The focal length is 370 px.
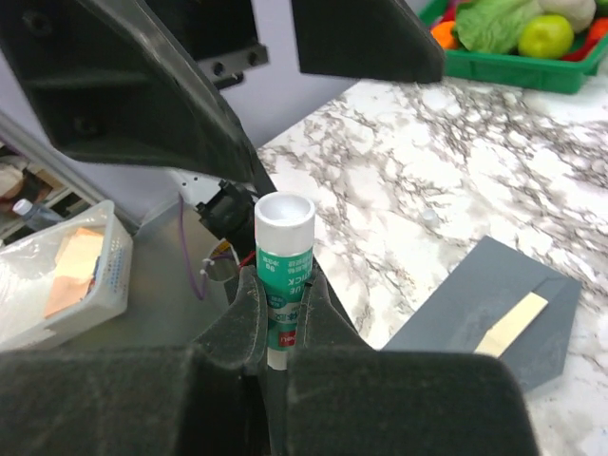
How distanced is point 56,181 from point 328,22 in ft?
8.045

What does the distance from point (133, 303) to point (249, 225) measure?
0.998ft

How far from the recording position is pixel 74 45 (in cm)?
11.1

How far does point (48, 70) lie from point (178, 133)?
5.2cm

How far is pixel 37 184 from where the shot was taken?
2.073m

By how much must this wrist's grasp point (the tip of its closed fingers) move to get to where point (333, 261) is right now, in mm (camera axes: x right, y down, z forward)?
(49, 30, 441)

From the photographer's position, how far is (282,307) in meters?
0.107

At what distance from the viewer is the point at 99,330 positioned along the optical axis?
72.1 cm

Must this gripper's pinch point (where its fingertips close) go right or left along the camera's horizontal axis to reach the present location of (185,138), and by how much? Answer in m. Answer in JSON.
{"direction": "left", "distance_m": 0.026}

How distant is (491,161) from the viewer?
57.3cm

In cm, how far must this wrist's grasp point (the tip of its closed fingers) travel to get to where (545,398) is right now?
37.5

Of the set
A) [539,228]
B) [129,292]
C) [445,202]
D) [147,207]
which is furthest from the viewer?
[147,207]

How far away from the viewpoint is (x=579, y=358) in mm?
387

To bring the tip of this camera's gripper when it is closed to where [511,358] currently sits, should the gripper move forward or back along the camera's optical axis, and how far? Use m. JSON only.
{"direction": "forward", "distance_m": 0.259}

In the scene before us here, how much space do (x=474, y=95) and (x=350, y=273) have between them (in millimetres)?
404

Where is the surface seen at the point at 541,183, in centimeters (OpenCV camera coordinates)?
(33.0, -6.5, 51.7)

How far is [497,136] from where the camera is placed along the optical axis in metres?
0.596

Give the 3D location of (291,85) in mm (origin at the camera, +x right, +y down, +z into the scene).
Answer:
(-34, -320, 826)

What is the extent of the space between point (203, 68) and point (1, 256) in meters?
0.891

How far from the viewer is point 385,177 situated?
2.121 ft

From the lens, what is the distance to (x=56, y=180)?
2.121m

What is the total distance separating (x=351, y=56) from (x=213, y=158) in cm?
9.3

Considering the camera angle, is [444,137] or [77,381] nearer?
[77,381]

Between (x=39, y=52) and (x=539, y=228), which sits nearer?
(x=39, y=52)

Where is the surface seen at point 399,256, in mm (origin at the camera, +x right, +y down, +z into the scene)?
(136, 39, 545)

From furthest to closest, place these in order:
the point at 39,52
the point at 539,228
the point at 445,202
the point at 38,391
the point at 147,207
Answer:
1. the point at 147,207
2. the point at 445,202
3. the point at 539,228
4. the point at 39,52
5. the point at 38,391

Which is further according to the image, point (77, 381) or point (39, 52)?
point (39, 52)
